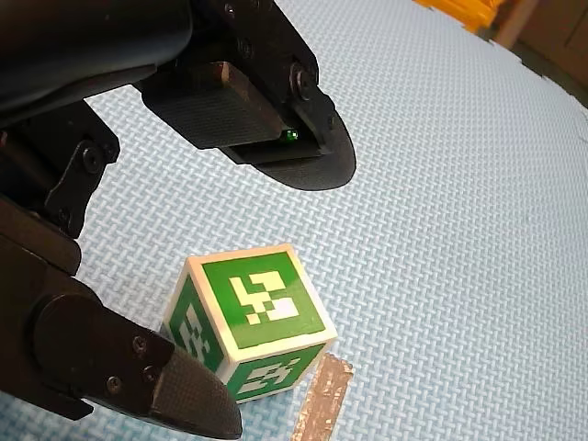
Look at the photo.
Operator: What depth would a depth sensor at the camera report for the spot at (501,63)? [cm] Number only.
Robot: 44.9
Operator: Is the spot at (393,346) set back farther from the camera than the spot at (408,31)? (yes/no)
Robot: no
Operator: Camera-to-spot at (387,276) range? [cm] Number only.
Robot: 23.9
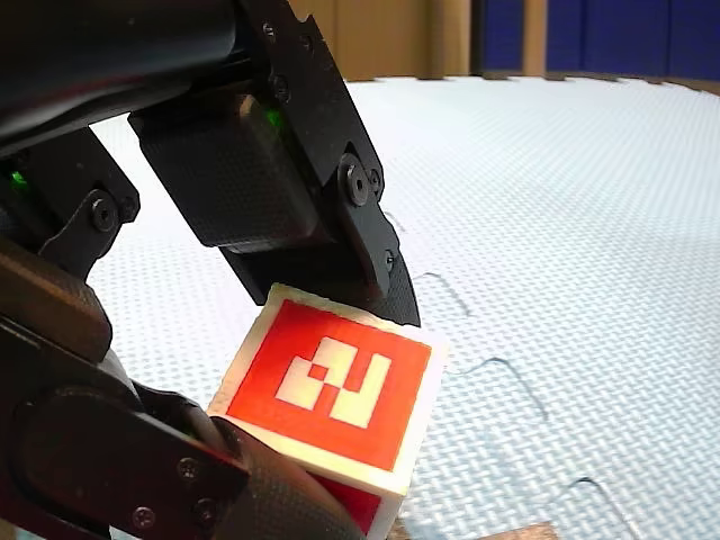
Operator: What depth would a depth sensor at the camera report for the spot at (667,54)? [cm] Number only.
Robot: 237.5
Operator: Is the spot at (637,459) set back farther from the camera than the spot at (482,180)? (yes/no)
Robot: no
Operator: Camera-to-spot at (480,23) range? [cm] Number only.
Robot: 228.5
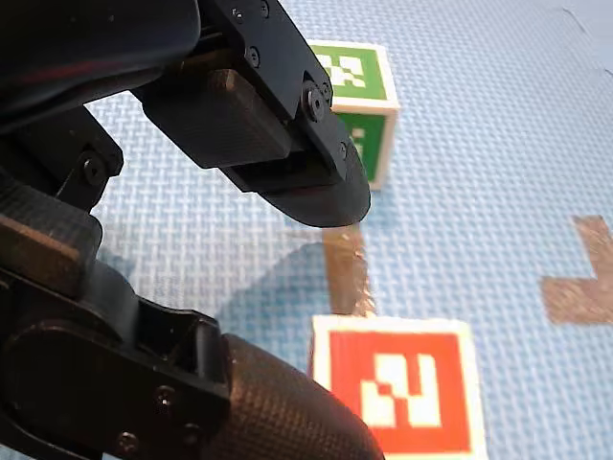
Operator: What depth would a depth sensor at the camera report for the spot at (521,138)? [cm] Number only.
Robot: 21.5
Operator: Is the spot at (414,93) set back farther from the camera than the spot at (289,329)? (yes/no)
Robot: yes
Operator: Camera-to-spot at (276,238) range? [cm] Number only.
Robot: 18.6
